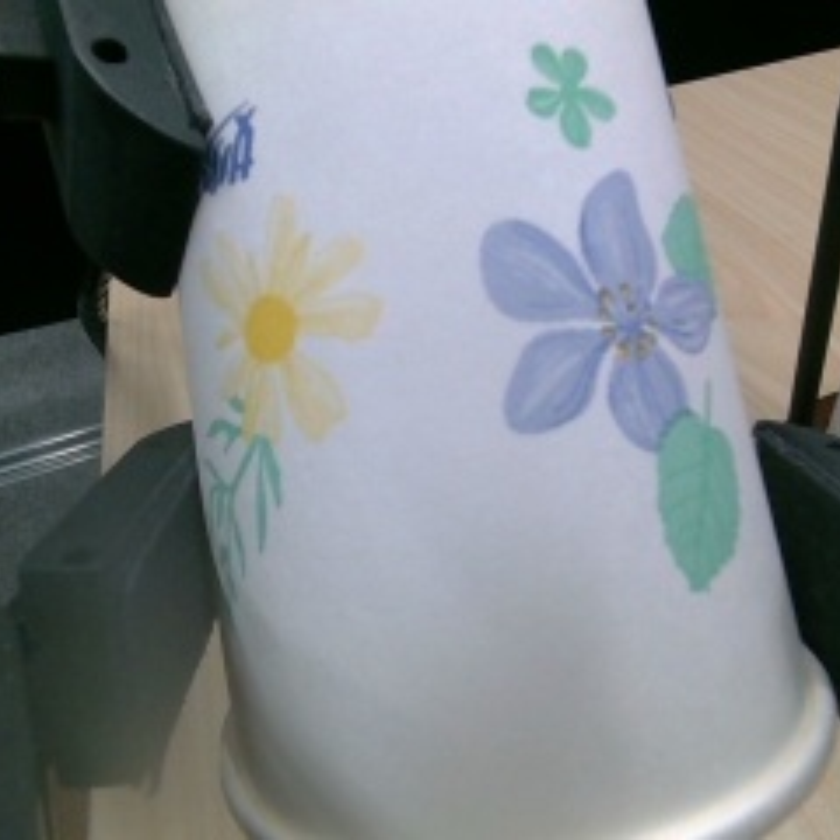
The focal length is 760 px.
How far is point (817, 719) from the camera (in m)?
0.071
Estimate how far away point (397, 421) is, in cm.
6.0
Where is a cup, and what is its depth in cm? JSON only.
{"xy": [467, 435], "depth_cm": 6.0}
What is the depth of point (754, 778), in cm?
6.6
